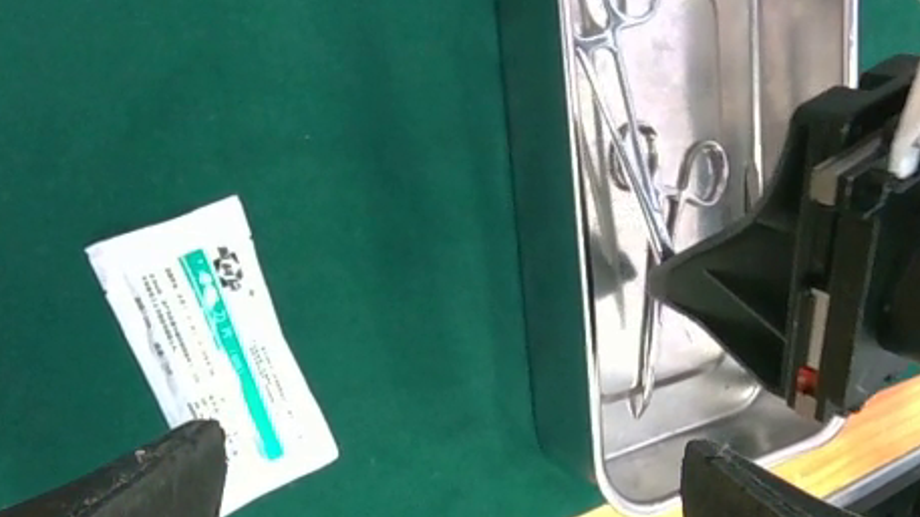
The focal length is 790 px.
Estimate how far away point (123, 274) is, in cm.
22.9
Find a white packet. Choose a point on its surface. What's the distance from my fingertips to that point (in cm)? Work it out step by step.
Where the fingertips would meet: at (449, 451), depth ≈ 14.9 cm
White packet: at (184, 284), depth ≈ 23.8 cm
Ahead = object depth - fingertip depth = 23.8 - 14.9 = 8.9 cm
Right of the fingertips ≈ -8.1 cm
Down from the fingertips ≈ -3.9 cm
Straight-line distance = √(ahead² + right² + down²) = √(8.9² + (-8.1)² + (-3.9)²) = 12.7 cm
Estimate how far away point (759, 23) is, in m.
0.36
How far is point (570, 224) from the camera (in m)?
0.27
